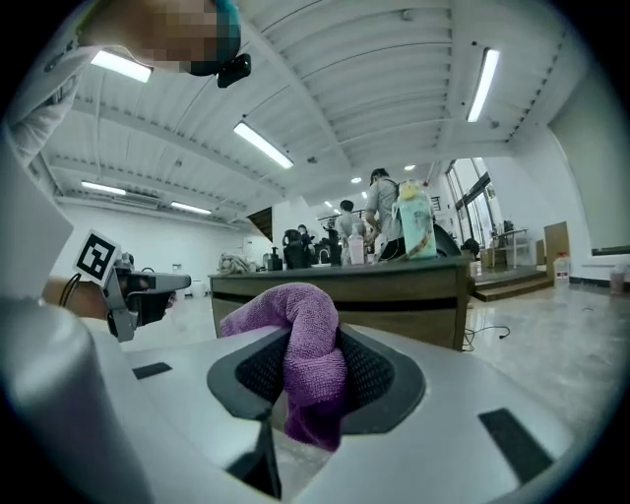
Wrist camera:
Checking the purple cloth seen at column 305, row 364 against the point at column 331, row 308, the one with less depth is the purple cloth seen at column 305, row 364.
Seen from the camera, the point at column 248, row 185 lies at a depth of 3.4 metres.
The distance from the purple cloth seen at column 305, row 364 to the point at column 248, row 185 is 4.1 metres.
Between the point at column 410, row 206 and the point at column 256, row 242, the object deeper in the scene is the point at column 256, row 242.
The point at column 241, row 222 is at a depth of 5.2 metres.
